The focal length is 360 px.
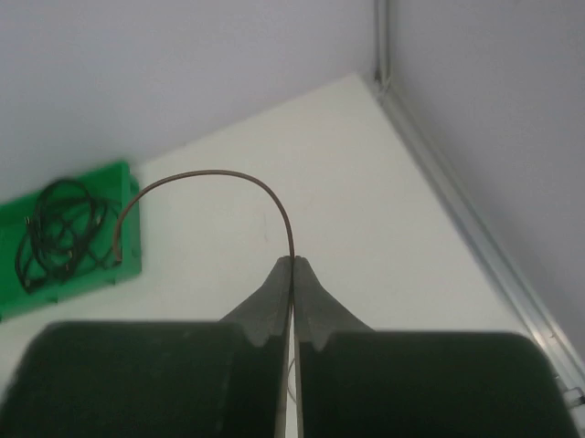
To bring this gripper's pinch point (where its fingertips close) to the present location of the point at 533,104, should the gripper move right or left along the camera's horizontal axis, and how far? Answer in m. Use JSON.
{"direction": "right", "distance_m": 0.268}

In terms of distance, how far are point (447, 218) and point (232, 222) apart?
1.254 feet

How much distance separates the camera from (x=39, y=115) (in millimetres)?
638

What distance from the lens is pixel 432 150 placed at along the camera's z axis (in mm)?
669

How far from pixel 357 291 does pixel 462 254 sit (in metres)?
0.176

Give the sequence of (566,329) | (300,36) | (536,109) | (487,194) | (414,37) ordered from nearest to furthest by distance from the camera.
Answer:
(536,109) → (566,329) → (487,194) → (414,37) → (300,36)

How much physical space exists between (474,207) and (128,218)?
612mm

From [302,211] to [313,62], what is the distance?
31.6 centimetres

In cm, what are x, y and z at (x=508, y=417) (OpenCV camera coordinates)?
(1.8, 1.7, 2.9)

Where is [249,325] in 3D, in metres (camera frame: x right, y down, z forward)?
(-0.010, 0.023, 0.077)

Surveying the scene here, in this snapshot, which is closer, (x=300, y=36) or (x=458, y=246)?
(x=458, y=246)

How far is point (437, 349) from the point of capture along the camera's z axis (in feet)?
0.106

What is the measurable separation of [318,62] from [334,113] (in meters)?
0.108

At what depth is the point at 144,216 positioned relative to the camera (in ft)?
2.384

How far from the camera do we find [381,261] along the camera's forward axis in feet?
1.923

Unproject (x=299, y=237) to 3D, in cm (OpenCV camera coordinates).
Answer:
(0.8, 3.6, 63.4)

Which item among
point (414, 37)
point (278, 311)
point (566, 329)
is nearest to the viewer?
point (278, 311)

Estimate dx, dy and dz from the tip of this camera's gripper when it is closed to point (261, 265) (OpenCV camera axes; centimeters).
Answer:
(-5.7, 6.7, 47.6)

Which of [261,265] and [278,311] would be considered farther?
[261,265]

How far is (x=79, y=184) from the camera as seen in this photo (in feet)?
2.465

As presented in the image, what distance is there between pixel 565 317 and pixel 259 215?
49.8cm

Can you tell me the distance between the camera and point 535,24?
35.4 centimetres

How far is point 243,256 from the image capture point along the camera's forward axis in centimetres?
64.0

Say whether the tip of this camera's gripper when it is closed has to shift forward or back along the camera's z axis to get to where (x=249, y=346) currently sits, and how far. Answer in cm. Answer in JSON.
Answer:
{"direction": "back", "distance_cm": 10.9}

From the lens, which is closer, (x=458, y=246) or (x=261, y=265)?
(x=458, y=246)

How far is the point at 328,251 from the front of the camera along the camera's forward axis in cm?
61.2

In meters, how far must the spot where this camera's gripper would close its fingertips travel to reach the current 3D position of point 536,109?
0.393
